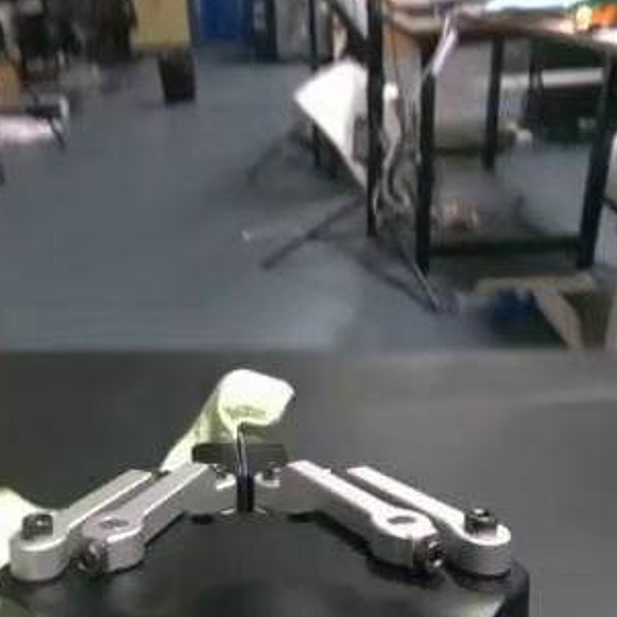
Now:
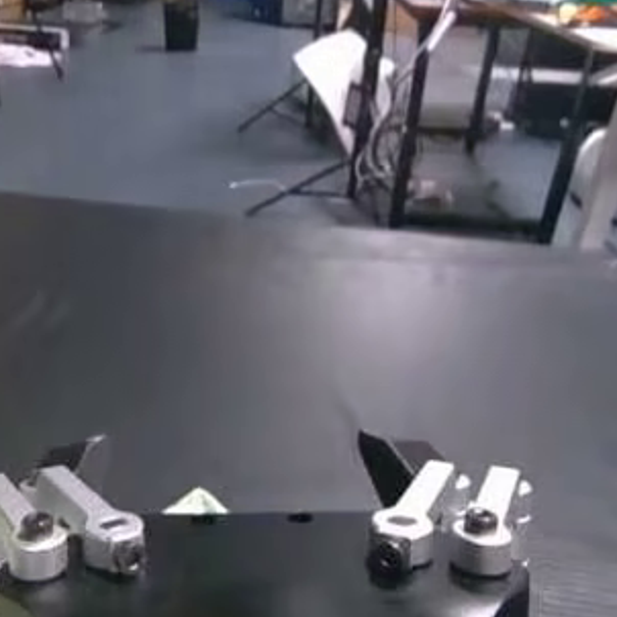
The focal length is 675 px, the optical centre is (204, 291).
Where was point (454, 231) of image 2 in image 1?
[486, 257]
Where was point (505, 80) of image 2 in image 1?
[515, 89]
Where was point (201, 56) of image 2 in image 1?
[201, 105]
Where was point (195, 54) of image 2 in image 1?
[194, 104]
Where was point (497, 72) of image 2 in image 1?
[506, 82]
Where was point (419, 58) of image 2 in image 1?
[425, 84]
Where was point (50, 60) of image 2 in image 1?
[51, 130]
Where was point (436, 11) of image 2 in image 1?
[435, 32]
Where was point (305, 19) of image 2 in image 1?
[301, 54]
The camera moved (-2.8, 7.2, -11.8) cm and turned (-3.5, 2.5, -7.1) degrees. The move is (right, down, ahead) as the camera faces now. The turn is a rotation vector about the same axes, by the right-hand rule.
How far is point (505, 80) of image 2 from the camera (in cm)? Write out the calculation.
In image 1: (515, 89)
Lens distortion: small
Corrected for the turn = (515, 89) rotated by (3.5, -2.5, 7.1) degrees = (510, 86)
Parallax in y = 86 - 80 = 6 px, too small to triangulate
Estimated depth ≈ 390.0 cm
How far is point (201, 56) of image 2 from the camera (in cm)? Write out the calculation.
In image 1: (201, 105)
Lens distortion: small
Corrected for the turn = (201, 105) rotated by (3.5, -2.5, 7.1) degrees = (197, 59)
Parallax in x = 197 - 201 = -4 px, too small to triangulate
Estimated depth ≈ 481.9 cm
